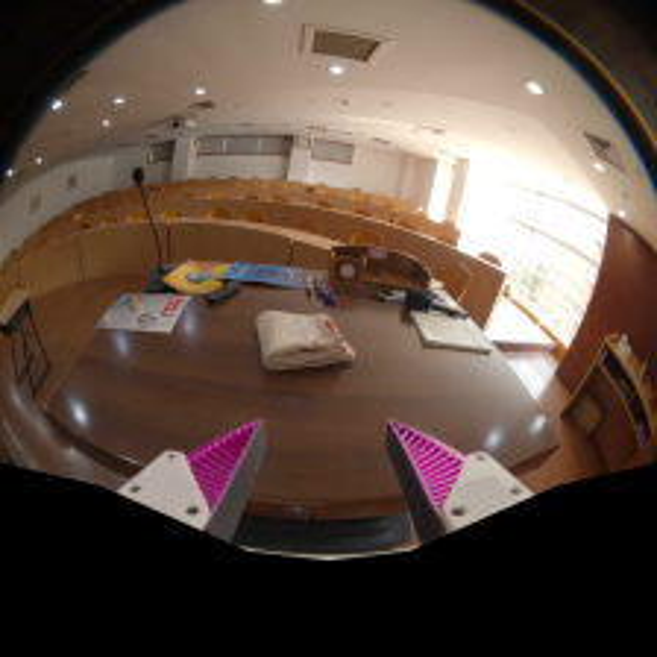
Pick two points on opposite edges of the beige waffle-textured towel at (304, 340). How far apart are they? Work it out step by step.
True span ≈ 17.4 cm
Edges: (262, 340), (344, 340)
Span in pixels = 344 - 262 = 82 px
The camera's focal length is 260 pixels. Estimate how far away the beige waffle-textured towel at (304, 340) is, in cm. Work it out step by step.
Distance = focal length * true span / span in pixels = 260 * 17.4 / 82 = 55.2 cm
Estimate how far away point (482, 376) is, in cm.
59.7
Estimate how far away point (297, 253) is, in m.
2.144
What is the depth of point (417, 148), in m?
4.572
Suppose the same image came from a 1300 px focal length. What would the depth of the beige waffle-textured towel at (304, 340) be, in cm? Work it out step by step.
Distance = focal length * true span / span in pixels = 1300 * 17.4 / 82 = 275.9 cm
